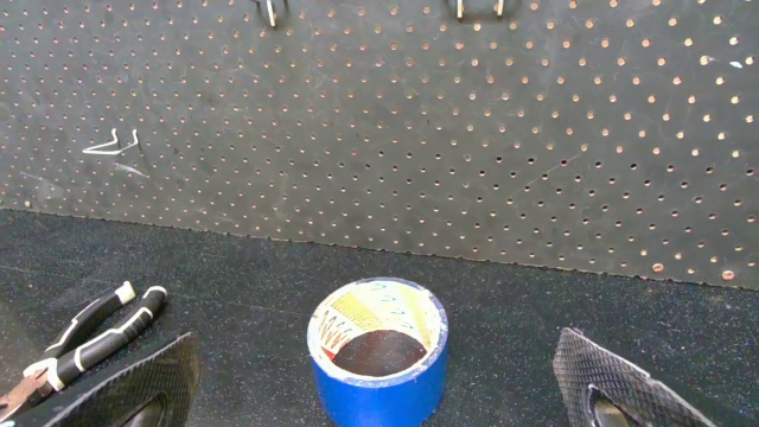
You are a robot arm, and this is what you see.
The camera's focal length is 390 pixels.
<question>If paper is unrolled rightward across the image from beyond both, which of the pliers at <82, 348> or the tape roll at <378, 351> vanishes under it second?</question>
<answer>The tape roll.</answer>
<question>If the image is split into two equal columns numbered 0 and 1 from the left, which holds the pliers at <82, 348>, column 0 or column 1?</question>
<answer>Column 0.</answer>
